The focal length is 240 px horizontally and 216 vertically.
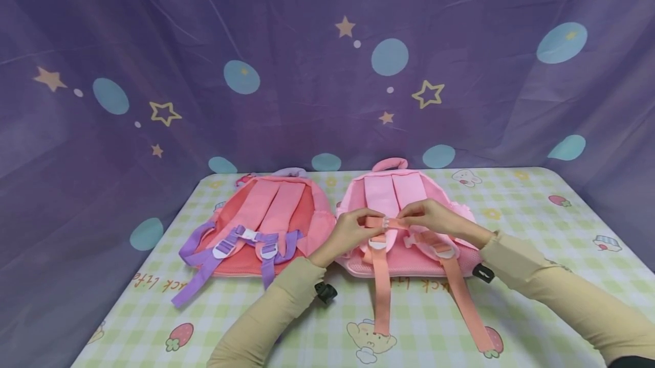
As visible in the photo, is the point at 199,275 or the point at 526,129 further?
the point at 526,129

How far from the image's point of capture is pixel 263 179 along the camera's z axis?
64.8 cm

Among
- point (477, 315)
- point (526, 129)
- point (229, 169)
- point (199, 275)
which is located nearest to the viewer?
point (477, 315)

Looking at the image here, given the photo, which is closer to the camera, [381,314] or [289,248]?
[381,314]

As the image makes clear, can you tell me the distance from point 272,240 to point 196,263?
0.15 meters

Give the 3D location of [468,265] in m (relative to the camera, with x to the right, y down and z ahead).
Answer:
(0.233, 0.157, 0.424)

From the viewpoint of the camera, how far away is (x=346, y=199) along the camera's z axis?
573 mm

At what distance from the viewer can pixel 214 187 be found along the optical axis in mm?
706

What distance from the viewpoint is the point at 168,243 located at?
0.56 metres

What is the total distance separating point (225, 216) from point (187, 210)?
0.545 feet

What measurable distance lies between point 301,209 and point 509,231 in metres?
0.46

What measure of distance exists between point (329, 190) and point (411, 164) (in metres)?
0.25

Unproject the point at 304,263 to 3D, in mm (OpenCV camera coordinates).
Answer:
(-45, 136, 374)

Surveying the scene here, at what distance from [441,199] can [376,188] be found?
148 millimetres

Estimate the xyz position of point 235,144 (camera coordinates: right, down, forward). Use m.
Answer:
(-0.265, -0.120, 0.656)

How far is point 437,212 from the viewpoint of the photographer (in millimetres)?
398

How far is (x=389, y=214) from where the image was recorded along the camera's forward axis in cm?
48.8

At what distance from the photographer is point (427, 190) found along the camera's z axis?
0.56 metres

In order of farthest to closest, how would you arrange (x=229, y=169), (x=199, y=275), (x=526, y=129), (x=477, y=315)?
(x=229, y=169)
(x=526, y=129)
(x=199, y=275)
(x=477, y=315)

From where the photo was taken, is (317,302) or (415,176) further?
(415,176)

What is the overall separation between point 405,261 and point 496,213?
11.02 inches

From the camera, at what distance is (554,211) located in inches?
21.69

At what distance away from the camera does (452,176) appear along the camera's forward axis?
667mm
